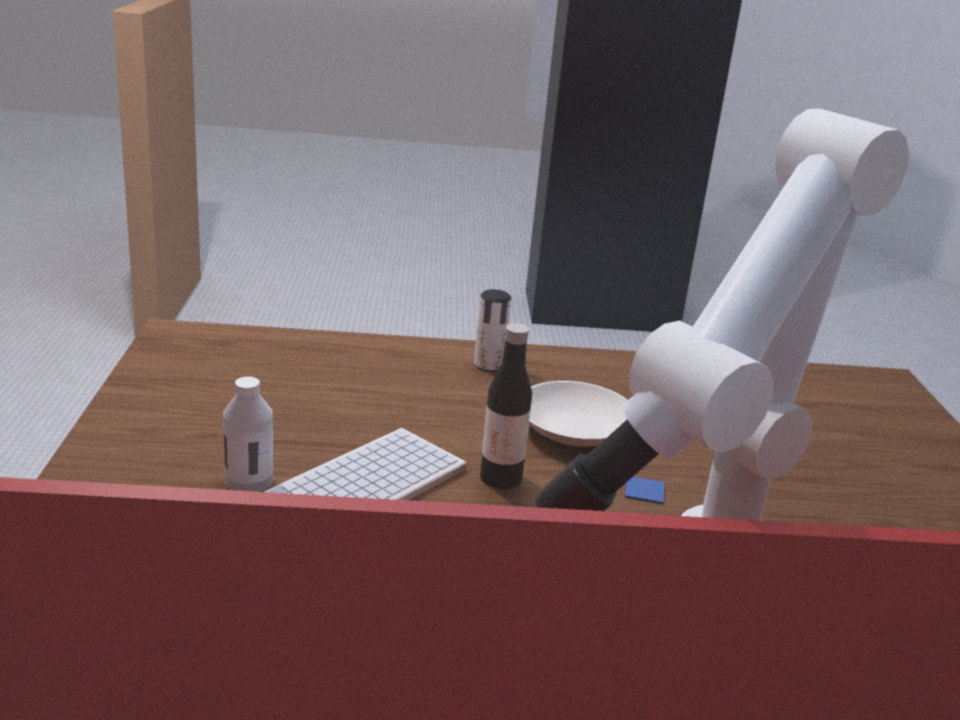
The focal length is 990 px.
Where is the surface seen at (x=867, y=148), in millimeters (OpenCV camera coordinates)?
(399, -218, 1024)

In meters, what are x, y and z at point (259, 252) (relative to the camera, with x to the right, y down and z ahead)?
(-0.866, -0.422, 3.903)

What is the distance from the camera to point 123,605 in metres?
0.887

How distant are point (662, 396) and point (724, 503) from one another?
1.078ft

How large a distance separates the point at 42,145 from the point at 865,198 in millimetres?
4855

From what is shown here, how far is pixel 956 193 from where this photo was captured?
420.7cm

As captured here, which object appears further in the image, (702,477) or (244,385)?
(702,477)

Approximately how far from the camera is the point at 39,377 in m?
2.832

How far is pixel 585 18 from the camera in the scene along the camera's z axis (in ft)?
10.001

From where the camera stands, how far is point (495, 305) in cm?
164.9

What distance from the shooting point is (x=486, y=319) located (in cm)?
166.4

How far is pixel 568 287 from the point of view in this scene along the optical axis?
3429mm

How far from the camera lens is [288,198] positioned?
457.7cm

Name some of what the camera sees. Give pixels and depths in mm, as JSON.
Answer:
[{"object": "can", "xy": [491, 328], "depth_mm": 1667}]

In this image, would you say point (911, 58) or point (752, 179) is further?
point (752, 179)

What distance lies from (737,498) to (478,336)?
0.612 metres

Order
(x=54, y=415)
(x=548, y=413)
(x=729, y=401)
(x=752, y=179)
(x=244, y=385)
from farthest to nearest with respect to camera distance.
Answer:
1. (x=752, y=179)
2. (x=54, y=415)
3. (x=548, y=413)
4. (x=244, y=385)
5. (x=729, y=401)

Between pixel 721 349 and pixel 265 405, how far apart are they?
2.038ft
